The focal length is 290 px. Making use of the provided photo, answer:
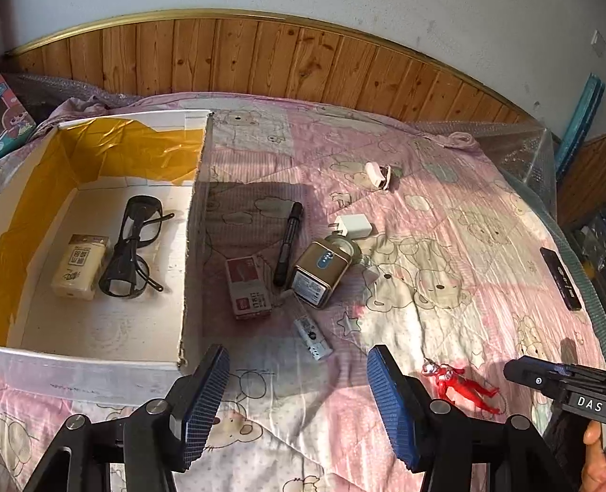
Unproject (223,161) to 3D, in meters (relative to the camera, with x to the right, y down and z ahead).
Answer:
(-0.131, -0.142, 0.457)

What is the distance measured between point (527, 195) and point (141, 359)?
1047mm

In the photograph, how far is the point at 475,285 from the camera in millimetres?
397

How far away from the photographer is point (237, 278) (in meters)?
0.299

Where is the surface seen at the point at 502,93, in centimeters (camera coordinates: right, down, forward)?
(61.5, -49.3, 65.4)

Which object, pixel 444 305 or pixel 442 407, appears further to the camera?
pixel 444 305

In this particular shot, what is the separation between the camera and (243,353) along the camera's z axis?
0.857ft

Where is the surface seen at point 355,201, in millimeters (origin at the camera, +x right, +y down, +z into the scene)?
(84, -72, 461)

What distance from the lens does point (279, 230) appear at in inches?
14.90

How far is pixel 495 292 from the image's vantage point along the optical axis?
15.68 inches

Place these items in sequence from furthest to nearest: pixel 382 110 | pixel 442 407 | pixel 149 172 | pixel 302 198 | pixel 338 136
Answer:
pixel 382 110, pixel 338 136, pixel 302 198, pixel 149 172, pixel 442 407

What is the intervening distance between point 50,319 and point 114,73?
0.598m

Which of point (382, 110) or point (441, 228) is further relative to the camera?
point (382, 110)

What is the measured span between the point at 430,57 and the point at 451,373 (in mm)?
730

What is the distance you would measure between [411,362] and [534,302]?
338 mm

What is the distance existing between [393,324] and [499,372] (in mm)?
176

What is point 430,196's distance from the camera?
0.534m

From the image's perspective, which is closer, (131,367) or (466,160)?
(131,367)

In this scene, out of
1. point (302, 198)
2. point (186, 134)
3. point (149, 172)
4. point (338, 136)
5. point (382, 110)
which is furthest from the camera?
point (382, 110)

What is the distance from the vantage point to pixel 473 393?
0.255m

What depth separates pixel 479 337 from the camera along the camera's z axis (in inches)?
13.11

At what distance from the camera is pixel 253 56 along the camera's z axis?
1.836 feet

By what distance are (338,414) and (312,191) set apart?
323 mm
